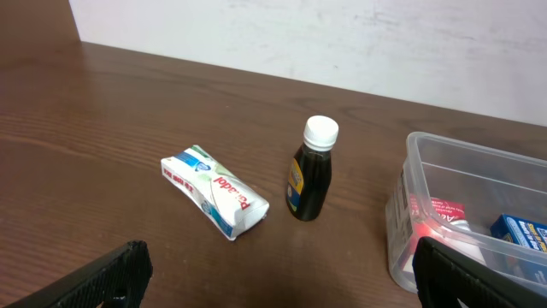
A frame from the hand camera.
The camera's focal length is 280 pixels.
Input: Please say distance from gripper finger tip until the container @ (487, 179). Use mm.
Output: 294 mm.
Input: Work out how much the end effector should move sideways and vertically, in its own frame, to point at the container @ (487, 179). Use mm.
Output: 222 mm right / 77 mm down.
